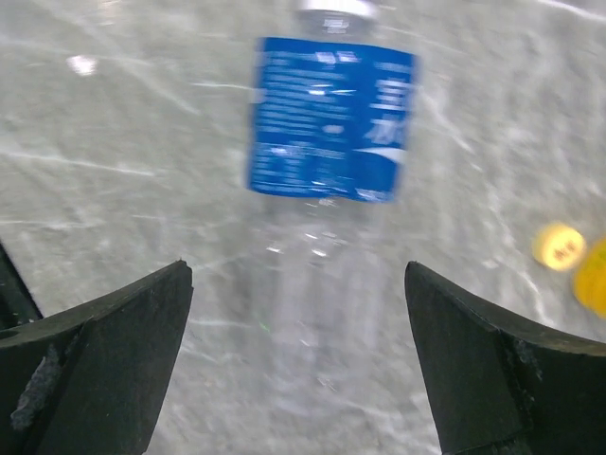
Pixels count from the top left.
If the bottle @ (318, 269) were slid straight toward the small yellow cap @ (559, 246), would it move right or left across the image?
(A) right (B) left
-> (A) right
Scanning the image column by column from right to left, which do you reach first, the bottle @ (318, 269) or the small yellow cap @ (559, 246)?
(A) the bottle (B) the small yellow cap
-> (B) the small yellow cap
